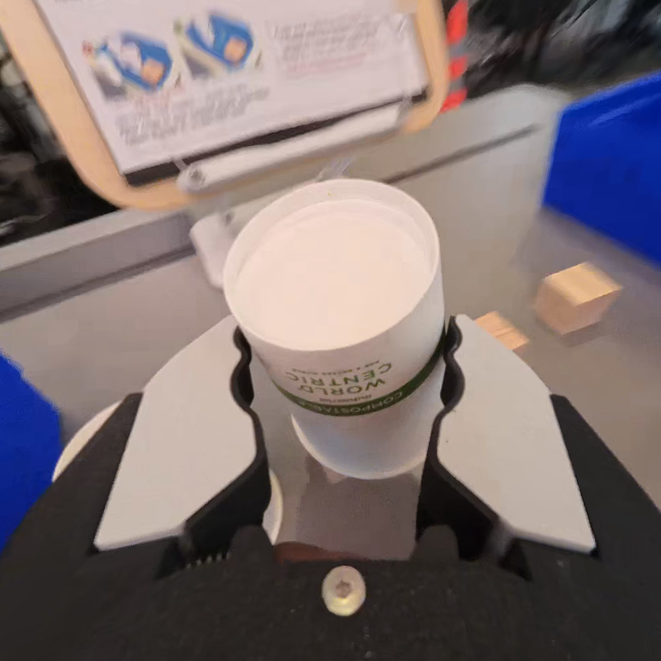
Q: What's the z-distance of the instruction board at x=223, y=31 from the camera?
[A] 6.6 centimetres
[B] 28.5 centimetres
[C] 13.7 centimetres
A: B
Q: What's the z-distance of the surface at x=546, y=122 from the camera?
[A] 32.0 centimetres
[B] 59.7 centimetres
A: B
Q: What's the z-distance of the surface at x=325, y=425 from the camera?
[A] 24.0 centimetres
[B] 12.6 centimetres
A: B
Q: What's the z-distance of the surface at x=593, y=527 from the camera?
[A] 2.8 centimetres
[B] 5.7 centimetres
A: B
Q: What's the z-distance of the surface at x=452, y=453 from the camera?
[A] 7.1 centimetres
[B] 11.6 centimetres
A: A
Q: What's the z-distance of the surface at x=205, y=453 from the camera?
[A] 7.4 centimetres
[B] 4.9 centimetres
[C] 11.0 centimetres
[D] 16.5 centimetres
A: A
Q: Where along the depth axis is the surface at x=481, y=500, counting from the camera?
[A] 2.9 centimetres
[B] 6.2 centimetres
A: B
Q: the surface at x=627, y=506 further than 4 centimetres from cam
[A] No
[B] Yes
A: B
